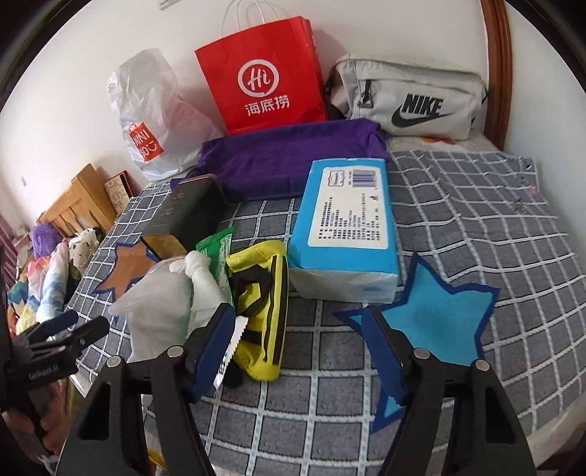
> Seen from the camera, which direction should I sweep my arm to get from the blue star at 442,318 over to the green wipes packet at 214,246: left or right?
left
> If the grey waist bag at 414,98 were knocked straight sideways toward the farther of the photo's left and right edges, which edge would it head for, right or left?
left
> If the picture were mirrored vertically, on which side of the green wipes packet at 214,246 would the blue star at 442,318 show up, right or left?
right
